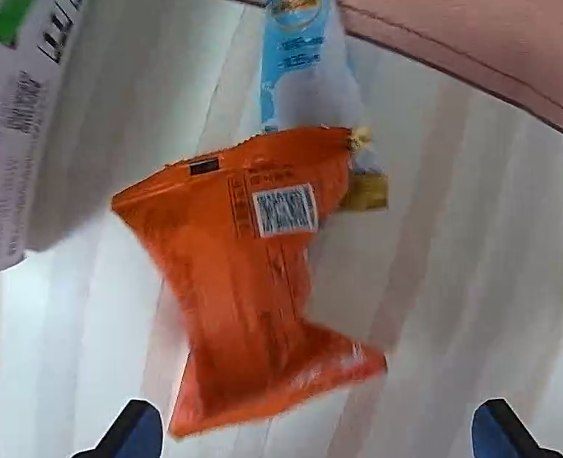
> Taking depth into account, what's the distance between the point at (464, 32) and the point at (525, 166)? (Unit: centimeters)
5.9 centimeters
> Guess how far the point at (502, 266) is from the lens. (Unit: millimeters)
165 millimeters
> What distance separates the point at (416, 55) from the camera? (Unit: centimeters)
15.3 centimeters
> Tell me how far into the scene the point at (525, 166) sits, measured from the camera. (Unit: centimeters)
16.2 centimeters
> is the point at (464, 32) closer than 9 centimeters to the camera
no
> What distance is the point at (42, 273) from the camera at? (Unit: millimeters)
146 millimeters
